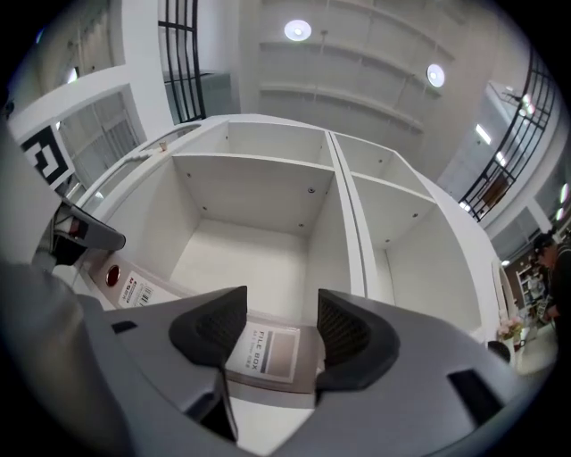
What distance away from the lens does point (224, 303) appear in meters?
0.068

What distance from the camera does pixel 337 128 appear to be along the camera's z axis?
2.794m

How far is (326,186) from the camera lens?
26.0 centimetres

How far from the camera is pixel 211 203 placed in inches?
14.01

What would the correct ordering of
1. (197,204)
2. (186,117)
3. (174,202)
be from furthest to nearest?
(186,117) > (197,204) > (174,202)

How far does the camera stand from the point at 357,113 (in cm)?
244.9

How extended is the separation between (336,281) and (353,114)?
392.1 centimetres

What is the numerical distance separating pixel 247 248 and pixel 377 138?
4.155 metres

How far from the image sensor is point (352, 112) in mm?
2445

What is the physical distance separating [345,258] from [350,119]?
12.633ft

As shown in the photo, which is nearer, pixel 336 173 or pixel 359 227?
pixel 359 227

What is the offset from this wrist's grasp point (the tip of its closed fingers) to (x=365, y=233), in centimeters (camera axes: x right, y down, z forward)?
(10.5, -4.4, 4.4)

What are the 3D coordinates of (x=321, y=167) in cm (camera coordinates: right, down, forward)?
(6.7, -10.9, 23.3)

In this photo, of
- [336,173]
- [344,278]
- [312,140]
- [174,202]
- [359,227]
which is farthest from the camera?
[312,140]

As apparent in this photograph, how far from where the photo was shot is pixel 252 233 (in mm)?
406

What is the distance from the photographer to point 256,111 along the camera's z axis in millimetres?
2895

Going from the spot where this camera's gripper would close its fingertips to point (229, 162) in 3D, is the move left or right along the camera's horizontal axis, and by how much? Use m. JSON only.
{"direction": "left", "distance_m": 0.106}

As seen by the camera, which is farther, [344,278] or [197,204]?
[197,204]

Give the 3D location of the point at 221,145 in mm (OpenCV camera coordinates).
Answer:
(-240, -305, 433)

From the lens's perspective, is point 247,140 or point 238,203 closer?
point 238,203

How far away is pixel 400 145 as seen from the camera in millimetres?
2680

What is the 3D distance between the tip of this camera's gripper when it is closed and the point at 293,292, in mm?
241

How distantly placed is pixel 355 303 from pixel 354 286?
0.198ft

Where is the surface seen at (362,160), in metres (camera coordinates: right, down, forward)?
(0.295, -0.253, 0.445)

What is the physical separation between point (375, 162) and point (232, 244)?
0.592 meters

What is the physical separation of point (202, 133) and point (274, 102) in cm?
375.7

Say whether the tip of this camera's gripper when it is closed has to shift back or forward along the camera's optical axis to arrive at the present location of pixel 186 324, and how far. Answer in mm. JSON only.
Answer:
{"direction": "back", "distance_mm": 65}
